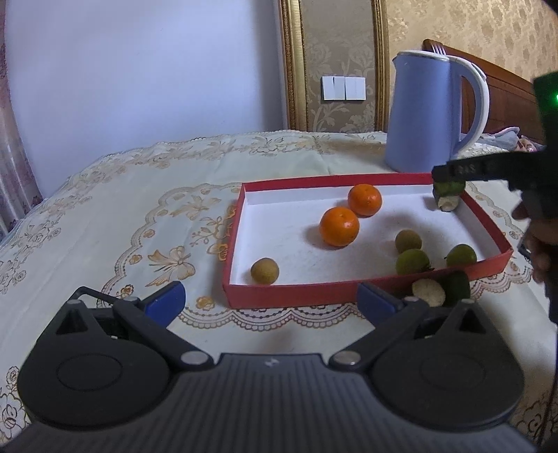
- depth from camera for pixel column 256, row 87
Answer in mm.
- around 1029 millimetres
- Tell me the distance from the viewpoint to the tablecloth at pixel column 104, row 216. Answer in mm. If something is missing from the image, reply 'n/a'.
- around 391 millimetres
- Straight-line distance, pixel column 75, row 153 to pixel column 225, row 191? Answer in mm.
- around 1089 millimetres
- Where in the image do you see a red tray, and how far from the camera (in mm)? If something is missing from the image, reply 'n/a'.
- column 289, row 296, 212 millimetres
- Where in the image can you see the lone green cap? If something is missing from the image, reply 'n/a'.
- n/a
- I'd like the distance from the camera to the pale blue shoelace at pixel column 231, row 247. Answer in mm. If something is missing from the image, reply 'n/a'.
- n/a
